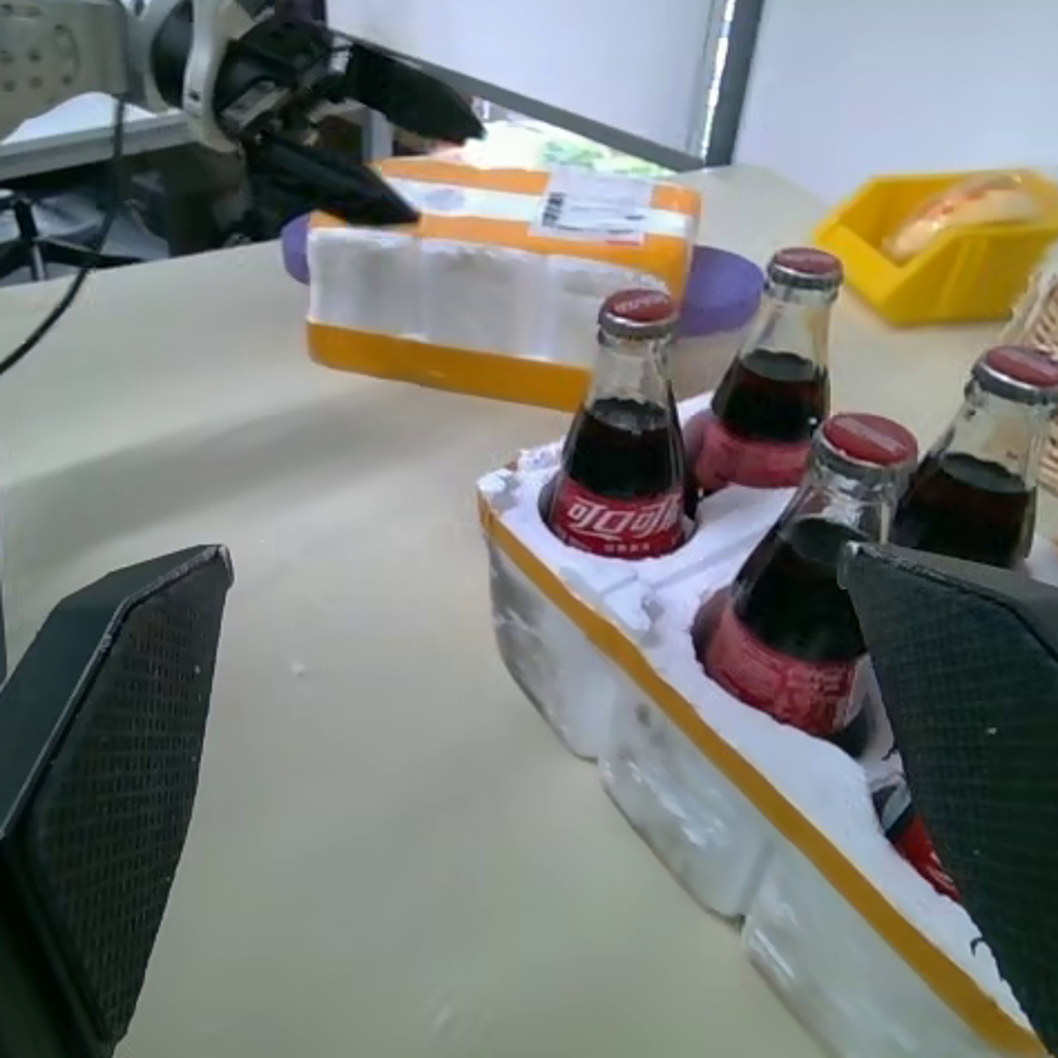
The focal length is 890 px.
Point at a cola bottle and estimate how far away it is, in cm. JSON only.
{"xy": [771, 398], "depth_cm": 35.7}
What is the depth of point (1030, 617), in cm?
7.2
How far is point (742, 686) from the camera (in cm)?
29.1
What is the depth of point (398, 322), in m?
0.591
